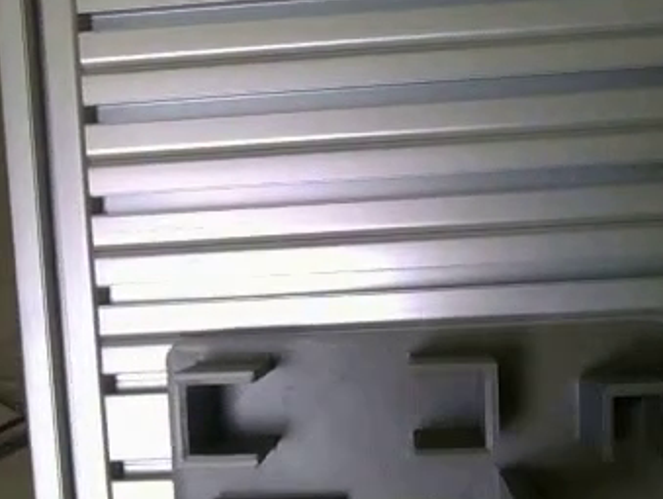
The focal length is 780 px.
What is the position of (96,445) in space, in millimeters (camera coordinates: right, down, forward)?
(-106, 89, 347)

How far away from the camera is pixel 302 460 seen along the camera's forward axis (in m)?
0.329

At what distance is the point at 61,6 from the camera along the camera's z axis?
0.351 m

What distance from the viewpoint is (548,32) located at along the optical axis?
0.329m

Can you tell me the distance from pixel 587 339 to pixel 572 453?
4.9 centimetres

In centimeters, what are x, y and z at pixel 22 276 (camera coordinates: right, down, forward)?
(-13.8, 1.3, 35.1)

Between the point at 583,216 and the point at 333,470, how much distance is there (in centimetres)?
15.3

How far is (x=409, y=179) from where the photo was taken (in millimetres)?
335

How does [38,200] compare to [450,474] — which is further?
[38,200]

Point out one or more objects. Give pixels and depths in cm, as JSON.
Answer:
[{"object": "grey fixture tray", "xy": [525, 382], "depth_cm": 32.2}]

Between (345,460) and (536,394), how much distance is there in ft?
0.285

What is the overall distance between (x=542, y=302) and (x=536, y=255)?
0.020 m

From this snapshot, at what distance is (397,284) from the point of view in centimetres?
33.4

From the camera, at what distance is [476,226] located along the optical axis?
0.331 m

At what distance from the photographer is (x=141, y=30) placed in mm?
348

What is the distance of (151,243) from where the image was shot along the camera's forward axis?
347mm
